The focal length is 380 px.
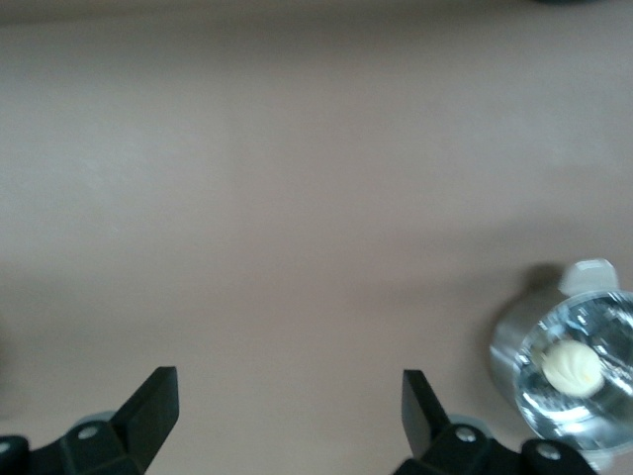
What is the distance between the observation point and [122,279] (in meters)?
0.566

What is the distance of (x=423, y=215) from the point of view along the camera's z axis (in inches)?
22.19

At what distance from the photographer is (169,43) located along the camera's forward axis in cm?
52.1

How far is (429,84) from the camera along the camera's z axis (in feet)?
1.762

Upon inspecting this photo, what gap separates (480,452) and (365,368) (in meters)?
0.520

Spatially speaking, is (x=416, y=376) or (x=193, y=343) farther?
(x=193, y=343)

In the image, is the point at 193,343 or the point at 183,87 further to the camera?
the point at 193,343

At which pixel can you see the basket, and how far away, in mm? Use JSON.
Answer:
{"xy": [505, 355], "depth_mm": 546}

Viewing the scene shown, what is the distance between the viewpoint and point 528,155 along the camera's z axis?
1.820 ft

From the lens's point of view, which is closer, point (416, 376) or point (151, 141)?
point (416, 376)

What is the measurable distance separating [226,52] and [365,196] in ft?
0.912

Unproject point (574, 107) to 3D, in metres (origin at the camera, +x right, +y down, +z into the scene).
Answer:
(0.368, -0.190, 0.546)

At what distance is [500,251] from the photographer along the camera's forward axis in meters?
0.574

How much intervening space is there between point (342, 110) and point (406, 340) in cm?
35.8

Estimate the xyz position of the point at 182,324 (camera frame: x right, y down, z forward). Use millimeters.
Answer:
(-207, 129, 578)

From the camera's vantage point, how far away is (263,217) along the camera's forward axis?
55.8cm

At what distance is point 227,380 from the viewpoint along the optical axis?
59.2 cm

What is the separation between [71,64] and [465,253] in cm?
62.1

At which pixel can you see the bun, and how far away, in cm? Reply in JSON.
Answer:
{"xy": [573, 367], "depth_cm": 55.5}
